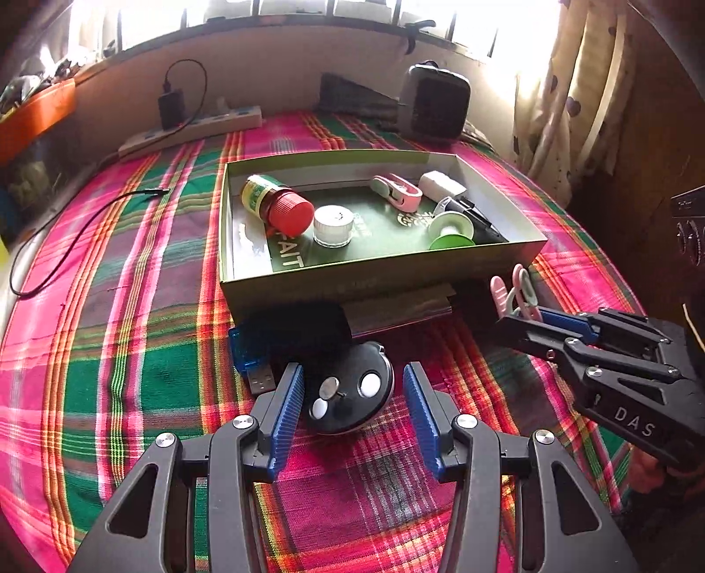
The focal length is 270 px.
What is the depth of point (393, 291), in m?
0.16
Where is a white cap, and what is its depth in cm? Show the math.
Position in the image: (334, 225)
Opposite edges: (312, 224), (352, 228)
Span in pixels = √((352 - 312)² + (228 - 224)²) = 40 px
True span ≈ 2.7 cm
Depth = focal length · true span / span in pixels = 270 · 2.7 / 40 = 18.2 cm
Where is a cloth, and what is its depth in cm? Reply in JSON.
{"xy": [131, 334], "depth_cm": 12.7}
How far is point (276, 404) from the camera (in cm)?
8.7
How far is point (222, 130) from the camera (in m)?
0.33
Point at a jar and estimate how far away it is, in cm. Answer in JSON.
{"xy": [275, 205], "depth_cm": 16.9}
